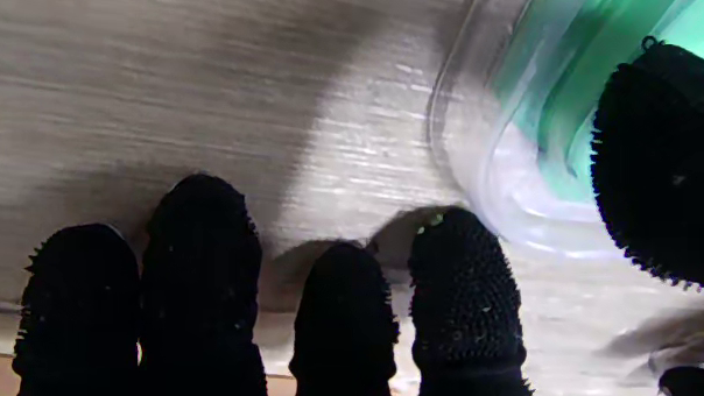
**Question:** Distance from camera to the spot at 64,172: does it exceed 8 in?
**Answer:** no

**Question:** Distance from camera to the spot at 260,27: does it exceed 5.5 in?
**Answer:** no

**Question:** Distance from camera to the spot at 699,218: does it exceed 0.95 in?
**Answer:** yes

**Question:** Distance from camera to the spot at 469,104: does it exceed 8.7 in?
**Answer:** no

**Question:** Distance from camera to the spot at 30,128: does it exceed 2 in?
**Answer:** yes

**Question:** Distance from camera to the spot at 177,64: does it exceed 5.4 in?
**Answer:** no

